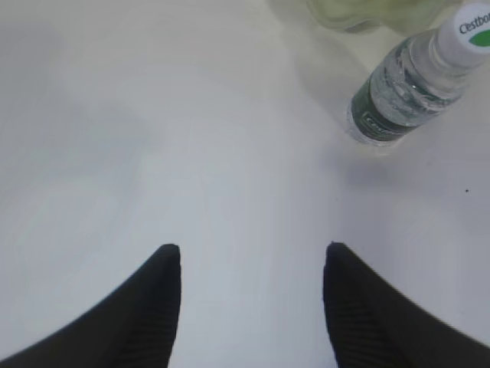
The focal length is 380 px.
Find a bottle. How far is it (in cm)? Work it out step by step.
Location: (421, 78)
Endpoints: (402, 42), (444, 110)
Size in pixels = √((444 - 402)² + (110 - 42)²) = 80 px
Actual size ≈ 5.6 cm
Depth = focal length × actual size / size in pixels = 380 × 5.6 / 80 = 26.6 cm
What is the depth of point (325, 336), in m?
0.36
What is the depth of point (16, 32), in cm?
40.3
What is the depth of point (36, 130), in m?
0.39
